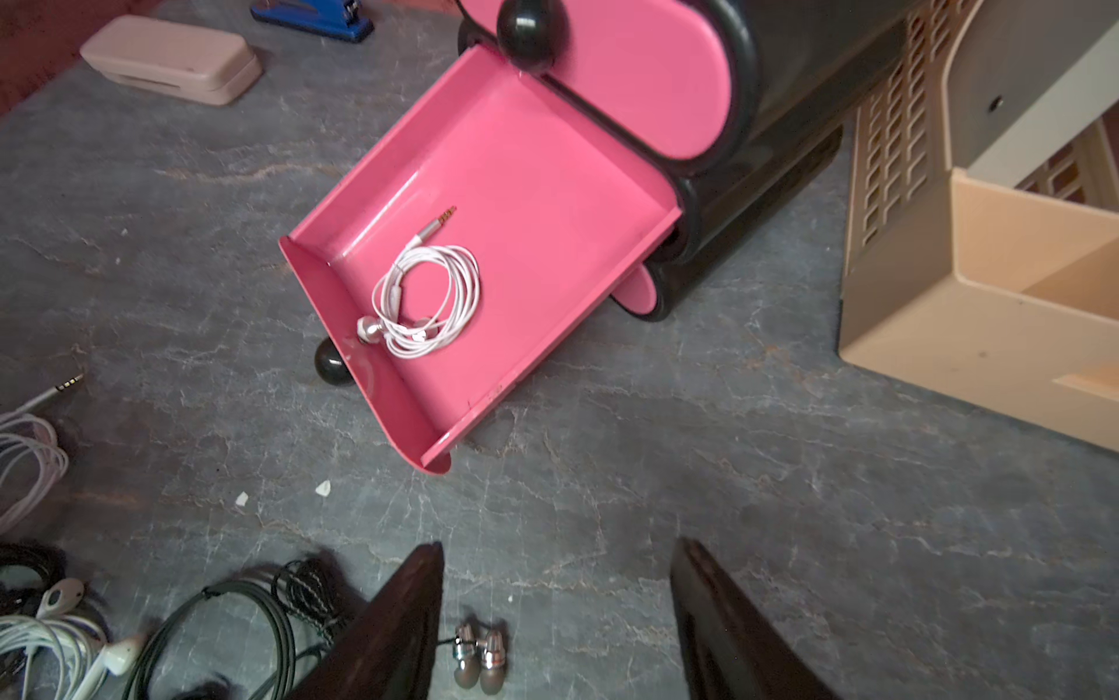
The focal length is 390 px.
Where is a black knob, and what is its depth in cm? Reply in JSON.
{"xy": [534, 35], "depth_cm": 15.9}
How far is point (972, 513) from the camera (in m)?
0.223
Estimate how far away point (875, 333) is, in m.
0.230
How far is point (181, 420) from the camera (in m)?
0.257
